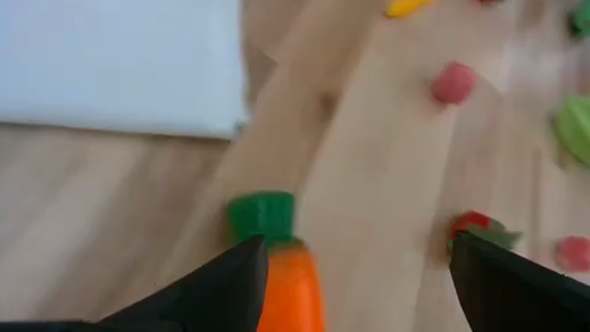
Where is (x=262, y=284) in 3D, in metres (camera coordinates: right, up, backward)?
(-0.009, -0.031, -0.097)

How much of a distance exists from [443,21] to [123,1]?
0.247 m

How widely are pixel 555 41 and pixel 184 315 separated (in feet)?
1.573

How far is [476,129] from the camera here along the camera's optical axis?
0.940 feet

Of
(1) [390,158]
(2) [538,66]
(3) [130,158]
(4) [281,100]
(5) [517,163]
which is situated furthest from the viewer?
(2) [538,66]

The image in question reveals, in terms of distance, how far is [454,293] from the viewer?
22.8 cm

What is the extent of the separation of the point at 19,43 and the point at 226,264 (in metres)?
0.144

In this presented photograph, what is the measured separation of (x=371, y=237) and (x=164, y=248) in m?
0.114

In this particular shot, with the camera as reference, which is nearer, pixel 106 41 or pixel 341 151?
pixel 106 41

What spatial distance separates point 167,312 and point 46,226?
0.390 feet

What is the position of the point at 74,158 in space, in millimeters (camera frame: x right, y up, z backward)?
(-94, 3, -164)

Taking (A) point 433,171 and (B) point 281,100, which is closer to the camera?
(B) point 281,100

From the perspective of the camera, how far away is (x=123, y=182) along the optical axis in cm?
17.0

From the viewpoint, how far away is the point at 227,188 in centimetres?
18.8

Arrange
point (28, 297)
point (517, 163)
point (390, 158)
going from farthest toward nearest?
point (517, 163), point (390, 158), point (28, 297)

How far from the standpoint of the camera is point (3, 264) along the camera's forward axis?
144 mm

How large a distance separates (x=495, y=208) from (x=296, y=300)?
7.68 inches

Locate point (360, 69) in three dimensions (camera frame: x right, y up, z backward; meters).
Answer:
(0.045, 0.065, -0.251)

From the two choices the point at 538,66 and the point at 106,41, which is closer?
the point at 106,41

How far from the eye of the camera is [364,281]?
0.669ft

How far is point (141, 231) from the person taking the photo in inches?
6.55

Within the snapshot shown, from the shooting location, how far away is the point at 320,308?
6.13 inches

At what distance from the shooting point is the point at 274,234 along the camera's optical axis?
0.159 metres
